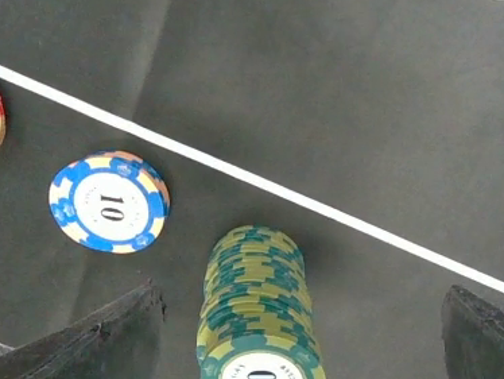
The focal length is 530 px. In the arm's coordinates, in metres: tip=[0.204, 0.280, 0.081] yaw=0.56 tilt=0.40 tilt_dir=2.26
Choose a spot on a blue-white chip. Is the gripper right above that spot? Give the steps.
Blue-white chip: at (108, 196)
Spot straight below the gripper: (311, 202)
Gap right in the image ≈ -0.075 m
Gap up in the image ≈ 0.007 m
Image right, in the arm's axes = (cos(yaw), sin(yaw)) = (cos(0.56), sin(0.56)) = (0.847, 0.531)
Image up, in the arm's axes = (-sin(yaw), cos(yaw)) = (-0.531, 0.847)
Move = gap right * image right + gap up * image up = -0.075 * (0.847, 0.531) + 0.007 * (-0.531, 0.847) = (-0.067, -0.034) m
Target = tip + move = (0.204, 0.280) + (-0.067, -0.034) = (0.137, 0.246) m
Distance to move = sqrt((-0.067)^2 + (-0.034)^2) = 0.075 m
Lined up (within 0.02 m)? 0.075 >= 0.02, so no
